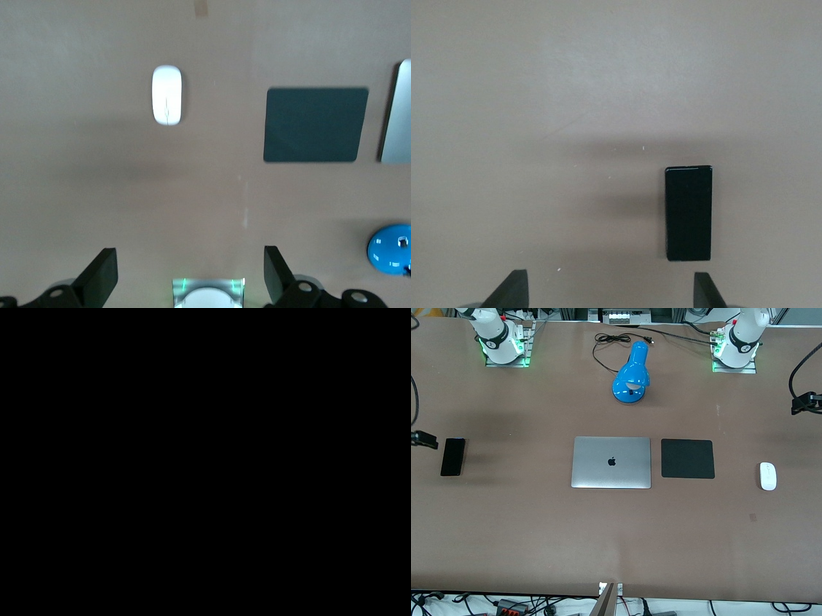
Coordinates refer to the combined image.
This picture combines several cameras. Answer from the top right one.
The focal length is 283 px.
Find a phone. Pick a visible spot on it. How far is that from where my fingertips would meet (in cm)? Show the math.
Where the fingertips would meet: at (613, 278), depth ≈ 16.4 cm
Phone: at (688, 213), depth ≈ 44.6 cm
Forward = object depth - fingertip depth = 44.6 - 16.4 = 28.2 cm
Right of the fingertips ≈ 10.0 cm
Down from the fingertips ≈ -0.1 cm
Straight-line distance = sqrt(forward^2 + right^2 + down^2) = sqrt(28.2^2 + 10.0^2 + (-0.1)^2) = 29.9 cm
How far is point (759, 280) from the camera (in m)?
0.48
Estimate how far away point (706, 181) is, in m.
0.43
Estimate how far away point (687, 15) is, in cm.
38.7
